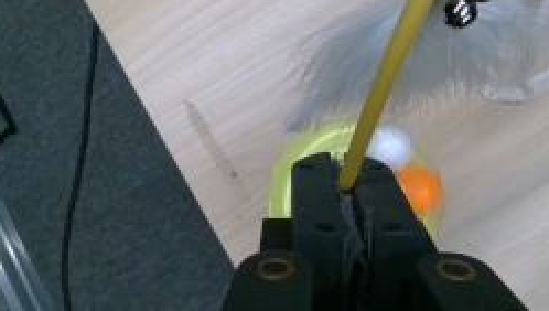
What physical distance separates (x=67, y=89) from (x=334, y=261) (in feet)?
3.68

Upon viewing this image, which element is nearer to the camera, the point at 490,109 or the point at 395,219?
the point at 395,219

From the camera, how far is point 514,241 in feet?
1.04

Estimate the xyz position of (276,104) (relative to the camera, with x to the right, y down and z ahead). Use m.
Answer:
(0.002, -0.037, 0.356)

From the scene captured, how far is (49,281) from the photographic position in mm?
1076

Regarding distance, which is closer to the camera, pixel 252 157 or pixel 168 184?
pixel 252 157

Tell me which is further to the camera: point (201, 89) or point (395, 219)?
point (201, 89)

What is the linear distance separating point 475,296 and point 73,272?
3.707ft

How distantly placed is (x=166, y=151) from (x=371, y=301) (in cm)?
98.4

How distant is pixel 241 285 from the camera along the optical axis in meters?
0.07

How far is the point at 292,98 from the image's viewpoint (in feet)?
1.16

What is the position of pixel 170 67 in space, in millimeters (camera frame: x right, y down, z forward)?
(-79, -67, 374)

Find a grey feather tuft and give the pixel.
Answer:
[400,71]

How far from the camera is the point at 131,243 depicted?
41.01 inches

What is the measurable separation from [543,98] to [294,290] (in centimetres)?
31.4

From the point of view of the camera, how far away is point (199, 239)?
101.0 centimetres

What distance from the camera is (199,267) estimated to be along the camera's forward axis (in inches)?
39.66

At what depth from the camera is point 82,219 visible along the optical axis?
1.07m
